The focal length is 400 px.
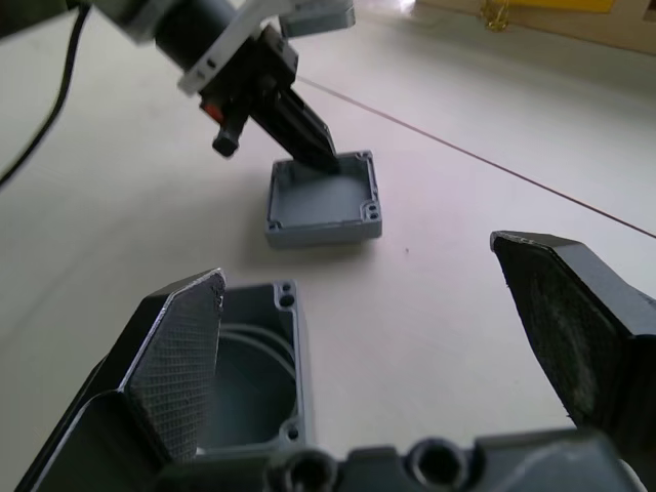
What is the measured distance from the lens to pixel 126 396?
0.060 meters

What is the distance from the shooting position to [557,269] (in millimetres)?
75

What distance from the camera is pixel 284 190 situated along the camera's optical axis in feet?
0.939

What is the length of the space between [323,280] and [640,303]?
0.650 ft

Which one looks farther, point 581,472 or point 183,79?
point 183,79

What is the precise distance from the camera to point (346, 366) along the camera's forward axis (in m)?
0.215

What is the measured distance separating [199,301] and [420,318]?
0.545 feet

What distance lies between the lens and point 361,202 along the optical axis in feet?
0.887

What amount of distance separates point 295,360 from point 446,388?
0.079 meters

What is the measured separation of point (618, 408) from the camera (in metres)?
0.063

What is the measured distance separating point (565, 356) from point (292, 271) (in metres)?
0.199

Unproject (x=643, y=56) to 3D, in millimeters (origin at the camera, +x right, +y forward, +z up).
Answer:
(302, 376, 178)

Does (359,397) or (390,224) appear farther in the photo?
(390,224)

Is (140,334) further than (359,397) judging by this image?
No

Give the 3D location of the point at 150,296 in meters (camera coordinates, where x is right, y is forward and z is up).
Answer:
(-0.036, 0.081, -0.011)

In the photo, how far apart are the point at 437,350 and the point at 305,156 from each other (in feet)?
0.515

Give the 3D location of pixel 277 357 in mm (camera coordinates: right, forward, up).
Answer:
(-26, 206, -58)

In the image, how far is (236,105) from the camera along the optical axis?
248 millimetres

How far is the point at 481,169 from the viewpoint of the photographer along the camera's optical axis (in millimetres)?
302

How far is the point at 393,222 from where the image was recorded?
0.914 ft

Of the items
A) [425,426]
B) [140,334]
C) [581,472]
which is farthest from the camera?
[425,426]

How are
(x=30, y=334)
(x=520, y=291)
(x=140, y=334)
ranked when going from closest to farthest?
1. (x=140, y=334)
2. (x=520, y=291)
3. (x=30, y=334)
